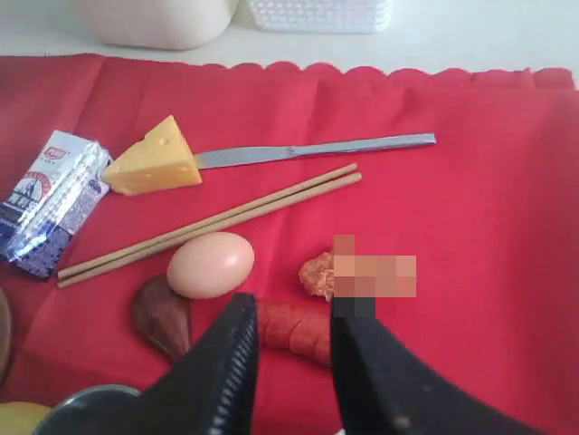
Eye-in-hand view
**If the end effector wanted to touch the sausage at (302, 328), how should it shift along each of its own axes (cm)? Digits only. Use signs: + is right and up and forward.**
+0.8, -9.2, +12.3

